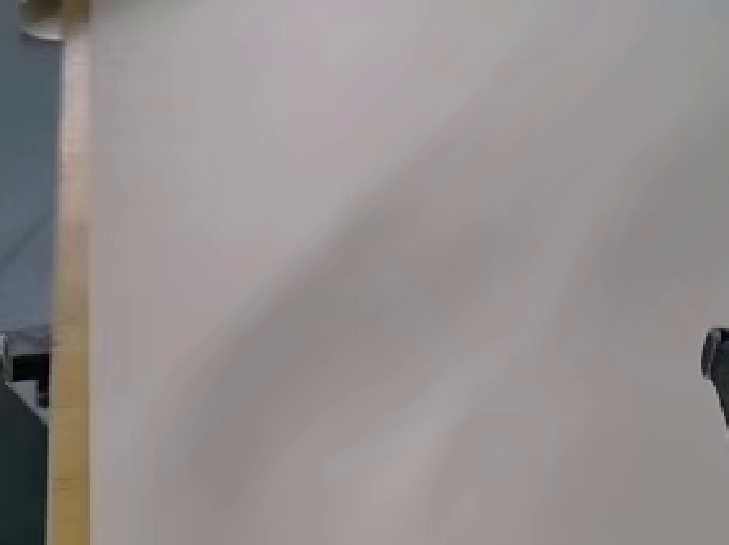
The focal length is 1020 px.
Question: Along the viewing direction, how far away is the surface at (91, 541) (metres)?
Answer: 0.152

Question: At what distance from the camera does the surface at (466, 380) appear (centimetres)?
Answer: 17.4

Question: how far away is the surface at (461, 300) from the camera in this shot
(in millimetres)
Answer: 185

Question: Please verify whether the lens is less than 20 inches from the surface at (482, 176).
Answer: yes

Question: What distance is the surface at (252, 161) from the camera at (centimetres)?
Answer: 20.9

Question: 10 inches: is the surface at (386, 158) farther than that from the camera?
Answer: no

